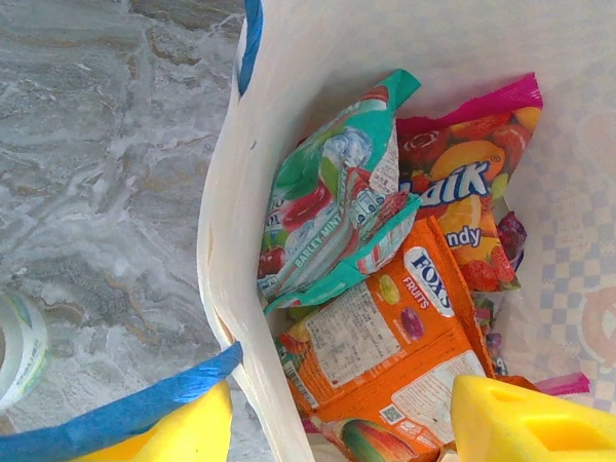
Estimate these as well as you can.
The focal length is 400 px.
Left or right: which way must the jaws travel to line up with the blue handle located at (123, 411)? left
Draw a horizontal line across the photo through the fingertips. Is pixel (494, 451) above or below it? below
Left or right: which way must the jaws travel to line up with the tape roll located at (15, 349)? left
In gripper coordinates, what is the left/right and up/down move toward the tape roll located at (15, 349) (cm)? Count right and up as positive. [-21.9, -10.8]
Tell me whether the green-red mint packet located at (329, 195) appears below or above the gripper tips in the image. above
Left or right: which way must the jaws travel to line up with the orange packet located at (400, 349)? right
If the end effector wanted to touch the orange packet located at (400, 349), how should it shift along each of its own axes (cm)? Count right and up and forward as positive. [3.6, -8.2, 11.6]
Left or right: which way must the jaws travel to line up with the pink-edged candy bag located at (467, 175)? right
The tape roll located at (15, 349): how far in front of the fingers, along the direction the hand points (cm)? 14.3
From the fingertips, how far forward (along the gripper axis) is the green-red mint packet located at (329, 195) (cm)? 15.7
